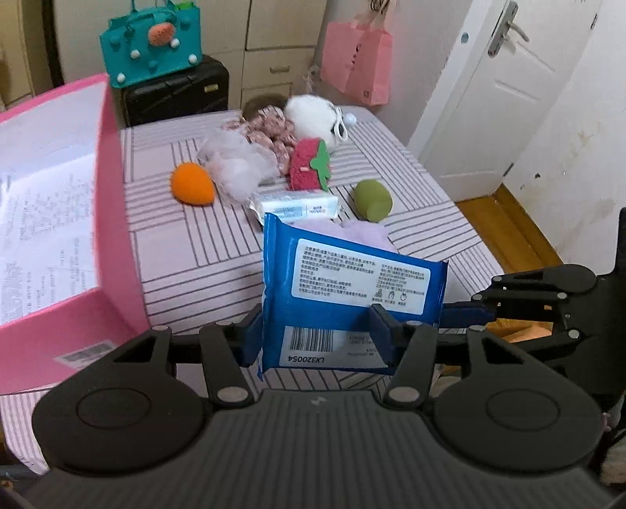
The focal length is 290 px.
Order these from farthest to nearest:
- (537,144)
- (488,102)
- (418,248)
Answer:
1. (537,144)
2. (488,102)
3. (418,248)

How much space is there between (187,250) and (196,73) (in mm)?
757

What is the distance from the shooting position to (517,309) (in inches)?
6.32

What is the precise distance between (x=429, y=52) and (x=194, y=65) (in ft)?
2.343

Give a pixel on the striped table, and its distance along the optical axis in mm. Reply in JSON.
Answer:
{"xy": [187, 250], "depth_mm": 253}

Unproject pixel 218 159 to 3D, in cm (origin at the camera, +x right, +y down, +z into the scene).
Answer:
(-9.5, -8.0, 26.6)

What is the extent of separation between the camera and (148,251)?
0.793 ft

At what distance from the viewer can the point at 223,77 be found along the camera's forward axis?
0.796 m

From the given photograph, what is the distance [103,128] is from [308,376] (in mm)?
263

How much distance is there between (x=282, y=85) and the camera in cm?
119.8

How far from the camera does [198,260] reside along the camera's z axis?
249mm

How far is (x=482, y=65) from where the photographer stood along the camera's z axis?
69.9 centimetres

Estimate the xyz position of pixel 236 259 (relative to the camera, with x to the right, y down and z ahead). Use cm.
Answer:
(-7.3, 1.6, 25.9)

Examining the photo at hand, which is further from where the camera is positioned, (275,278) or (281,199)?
(281,199)

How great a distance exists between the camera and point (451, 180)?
123.0 centimetres

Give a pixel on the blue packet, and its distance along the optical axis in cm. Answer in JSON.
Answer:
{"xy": [351, 281], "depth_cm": 15.5}

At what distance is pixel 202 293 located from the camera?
9.13 inches

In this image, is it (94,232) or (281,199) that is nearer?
(94,232)

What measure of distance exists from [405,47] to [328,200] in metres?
0.794
